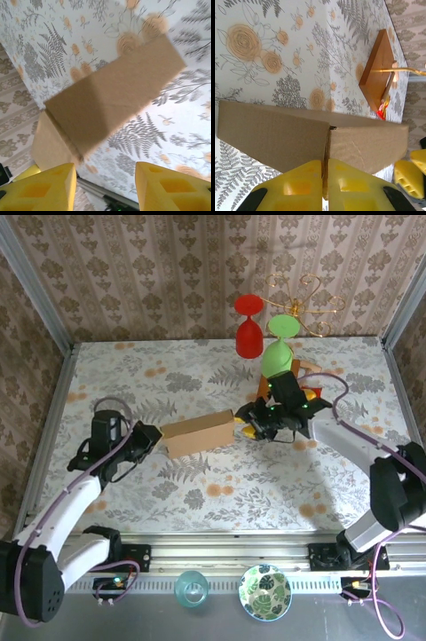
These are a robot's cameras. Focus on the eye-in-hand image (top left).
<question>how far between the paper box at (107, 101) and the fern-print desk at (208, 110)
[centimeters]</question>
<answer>Roughly 11.8 cm in a straight line.</answer>
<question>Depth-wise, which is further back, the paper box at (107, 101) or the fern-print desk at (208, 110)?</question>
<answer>I'd go with the fern-print desk.</answer>
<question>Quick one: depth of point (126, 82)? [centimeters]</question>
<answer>Maybe 13.3 cm.</answer>
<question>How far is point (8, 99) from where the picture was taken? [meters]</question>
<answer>Point (8, 99) sits about 0.650 m away.</answer>
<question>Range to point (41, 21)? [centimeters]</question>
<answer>I'd say 33.0 cm.</answer>
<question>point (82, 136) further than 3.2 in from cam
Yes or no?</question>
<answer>Yes.</answer>
